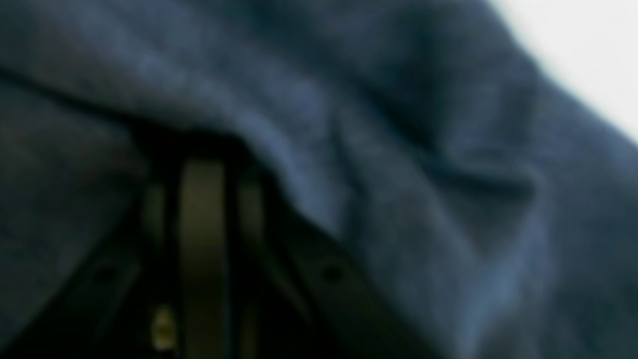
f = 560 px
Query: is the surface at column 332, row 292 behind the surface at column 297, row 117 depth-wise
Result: No.
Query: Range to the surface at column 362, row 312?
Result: 7.4 centimetres.
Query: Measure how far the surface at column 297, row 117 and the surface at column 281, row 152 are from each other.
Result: 0.8 centimetres.
